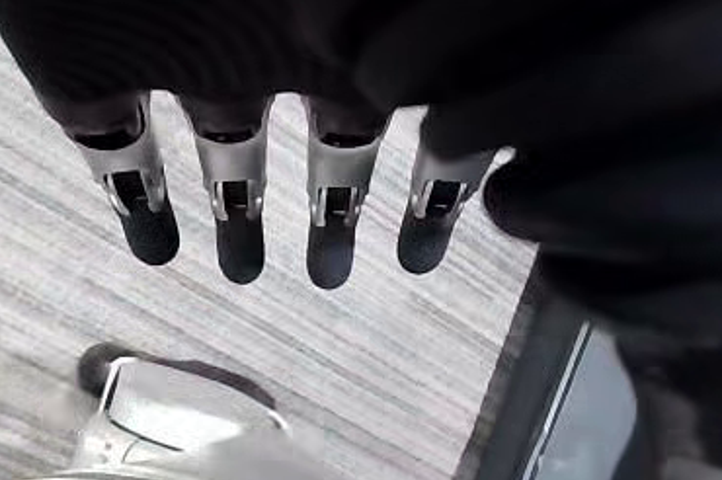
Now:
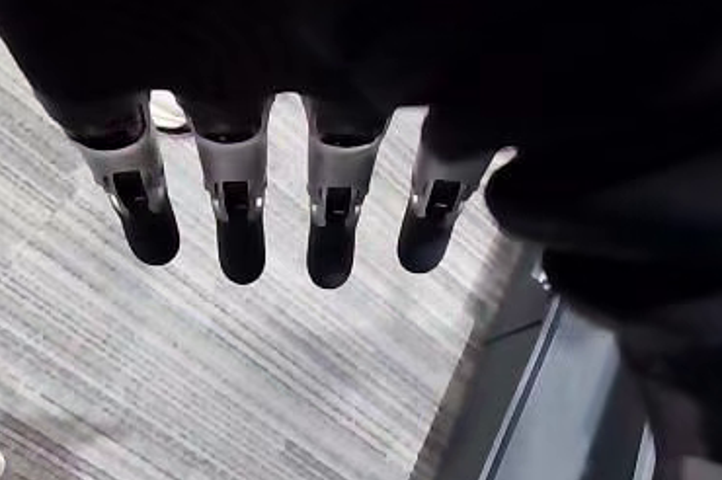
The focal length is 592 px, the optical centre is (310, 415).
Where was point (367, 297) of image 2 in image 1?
hidden
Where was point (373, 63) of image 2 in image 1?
on the gripper
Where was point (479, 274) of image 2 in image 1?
hidden
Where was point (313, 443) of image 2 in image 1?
[433, 293]
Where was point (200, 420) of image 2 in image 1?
hidden
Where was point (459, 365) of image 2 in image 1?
hidden
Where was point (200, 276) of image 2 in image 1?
hidden
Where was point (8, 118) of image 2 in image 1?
hidden
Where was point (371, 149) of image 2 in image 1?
on the gripper
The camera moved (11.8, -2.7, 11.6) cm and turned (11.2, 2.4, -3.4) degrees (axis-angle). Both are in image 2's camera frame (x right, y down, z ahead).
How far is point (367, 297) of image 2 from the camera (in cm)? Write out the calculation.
In image 1: hidden, so can't triangulate
Estimated depth ≈ 67.8 cm
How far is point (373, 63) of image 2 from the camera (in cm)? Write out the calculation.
In image 1: it moves with the camera, so can't triangulate
Estimated depth ≈ 6.7 cm
